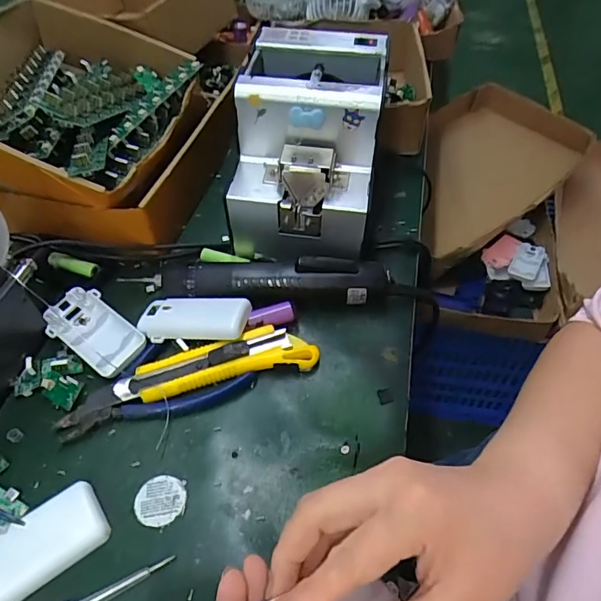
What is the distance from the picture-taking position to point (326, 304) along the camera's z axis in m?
0.42

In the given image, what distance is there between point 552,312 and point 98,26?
2.454ft

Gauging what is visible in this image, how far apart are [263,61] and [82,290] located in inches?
10.51

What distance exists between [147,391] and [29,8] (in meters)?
0.42

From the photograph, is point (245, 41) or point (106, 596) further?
point (245, 41)

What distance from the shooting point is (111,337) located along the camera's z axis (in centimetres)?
39.1

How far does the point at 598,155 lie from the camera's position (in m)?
0.97

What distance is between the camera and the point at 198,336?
384mm

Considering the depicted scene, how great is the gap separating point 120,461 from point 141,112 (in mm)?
313

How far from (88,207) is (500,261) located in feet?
2.37

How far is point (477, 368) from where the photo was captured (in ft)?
3.29

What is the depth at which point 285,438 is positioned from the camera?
34.9 cm

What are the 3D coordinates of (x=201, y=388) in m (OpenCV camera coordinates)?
(-0.078, 0.070, 0.374)

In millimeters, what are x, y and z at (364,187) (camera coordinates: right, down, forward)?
(56, -99, 413)

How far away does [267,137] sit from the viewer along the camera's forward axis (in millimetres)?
414

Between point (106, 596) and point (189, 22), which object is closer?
point (106, 596)

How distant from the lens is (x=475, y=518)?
22.5 centimetres

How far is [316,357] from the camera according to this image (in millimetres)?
384

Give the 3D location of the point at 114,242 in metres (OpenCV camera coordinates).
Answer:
(-0.176, -0.055, 0.448)

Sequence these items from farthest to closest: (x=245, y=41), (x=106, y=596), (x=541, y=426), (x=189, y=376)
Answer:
(x=245, y=41)
(x=189, y=376)
(x=541, y=426)
(x=106, y=596)

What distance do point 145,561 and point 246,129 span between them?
336 mm

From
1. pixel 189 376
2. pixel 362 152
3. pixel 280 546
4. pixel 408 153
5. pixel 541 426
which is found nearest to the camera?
pixel 280 546

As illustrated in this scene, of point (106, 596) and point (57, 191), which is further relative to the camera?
point (57, 191)
